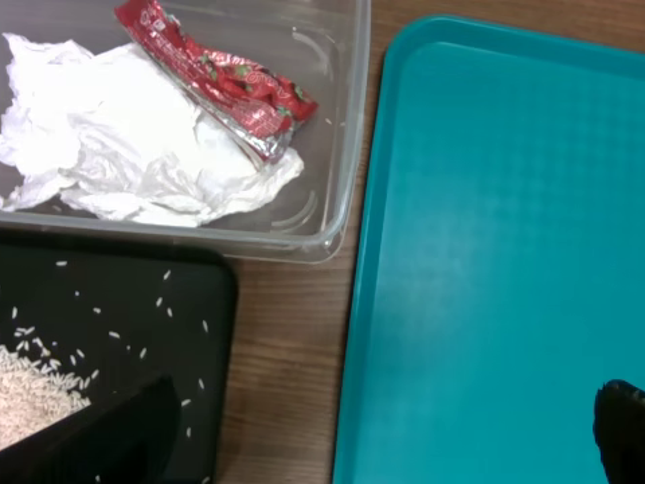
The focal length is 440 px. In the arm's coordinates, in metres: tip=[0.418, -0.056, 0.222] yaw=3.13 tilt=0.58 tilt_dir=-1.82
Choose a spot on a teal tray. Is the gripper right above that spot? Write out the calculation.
Teal tray: at (547, 257)
Going straight down, the gripper lands at: (339, 323)
Offset right in the image ≈ 0.161 m
Offset up in the image ≈ 0.052 m
Image right, in the arm's axes = (cos(yaw), sin(yaw)) = (cos(3.13), sin(3.13)) = (-1.000, 0.012)
Image up, in the arm's axes = (-sin(yaw), cos(yaw)) = (-0.012, -1.000)
Move = offset right × image right + offset up × image up = 0.161 × (-1.000, 0.012) + 0.052 × (-0.012, -1.000) = (-0.162, -0.050) m
New position = tip + move = (0.418, -0.056) + (-0.162, -0.050) = (0.256, -0.106) m
Distance to move = √((-0.162)² + (-0.050)²) = 0.170 m
Lined up (within 0.02 m)? 0.170 ≥ 0.02, so no
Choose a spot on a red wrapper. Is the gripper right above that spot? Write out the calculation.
Red wrapper: at (249, 96)
Going straight down, the gripper lands at: (339, 323)
Offset right in the image ≈ -0.065 m
Offset up in the image ≈ 0.150 m
Image right, in the arm's axes = (cos(yaw), sin(yaw)) = (cos(3.13), sin(3.13)) = (-1.000, 0.012)
Image up, in the arm's axes = (-sin(yaw), cos(yaw)) = (-0.012, -1.000)
Move = offset right × image right + offset up × image up = -0.065 × (-1.000, 0.012) + 0.150 × (-0.012, -1.000) = (0.063, -0.151) m
New position = tip + move = (0.418, -0.056) + (0.063, -0.151) = (0.481, -0.207) m
Distance to move = √(0.063² + (-0.151)²) = 0.164 m
Lined up (within 0.02 m)? 0.164 ≥ 0.02, so no
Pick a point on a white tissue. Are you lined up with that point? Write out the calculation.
White tissue: at (109, 140)
Going straight down, the gripper lands at: (339, 323)
Offset right in the image ≈ -0.151 m
Offset up in the image ≈ 0.118 m
Image right, in the arm's axes = (cos(yaw), sin(yaw)) = (cos(3.13), sin(3.13)) = (-1.000, 0.012)
Image up, in the arm's axes = (-sin(yaw), cos(yaw)) = (-0.012, -1.000)
Move = offset right × image right + offset up × image up = -0.151 × (-1.000, 0.012) + 0.118 × (-0.012, -1.000) = (0.150, -0.120) m
New position = tip + move = (0.418, -0.056) + (0.150, -0.120) = (0.568, -0.176) m
Distance to move = √(0.150² + (-0.120)²) = 0.192 m
Lined up (within 0.02 m)? 0.192 ≥ 0.02, so no
